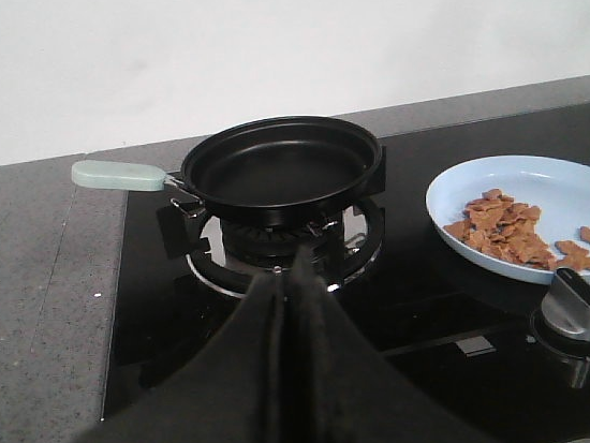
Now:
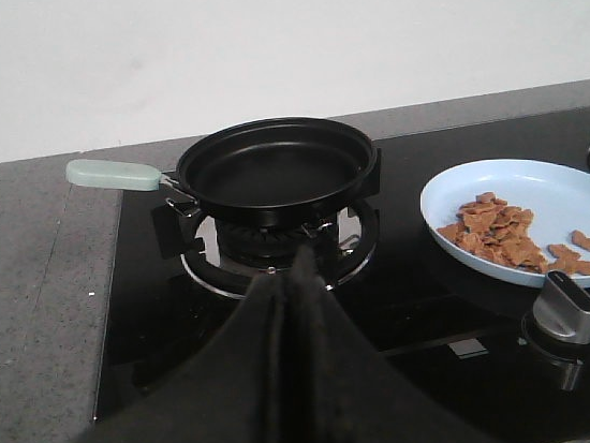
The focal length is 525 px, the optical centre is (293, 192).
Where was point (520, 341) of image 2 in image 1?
[529, 339]
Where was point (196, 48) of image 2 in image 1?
[200, 48]
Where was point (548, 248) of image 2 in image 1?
[556, 245]
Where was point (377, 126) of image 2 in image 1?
[381, 123]
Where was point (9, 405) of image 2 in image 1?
[16, 407]
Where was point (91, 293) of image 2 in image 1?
[98, 294]
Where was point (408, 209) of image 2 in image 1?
[414, 207]
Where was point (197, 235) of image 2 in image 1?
[203, 235]
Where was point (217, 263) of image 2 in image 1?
[222, 263]
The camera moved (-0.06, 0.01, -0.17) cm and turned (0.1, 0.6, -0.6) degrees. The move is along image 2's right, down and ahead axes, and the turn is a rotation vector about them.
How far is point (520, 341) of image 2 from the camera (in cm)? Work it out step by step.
In image 1: (529, 339)
Lens distortion: small
Corrected for the turn = (529, 339) rotated by (-0.1, -0.6, 0.6) degrees = (521, 342)
Shift in x = 521 - 520 = 1 px, too small to triangulate
Estimated depth: about 36.1 cm
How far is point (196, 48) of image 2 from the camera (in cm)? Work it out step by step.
In image 1: (200, 48)
Lens distortion: small
Corrected for the turn = (200, 48) rotated by (-0.1, -0.6, 0.6) degrees = (196, 48)
Shift in x = 196 - 196 = 0 px, too small to triangulate
Estimated depth: about 65.5 cm
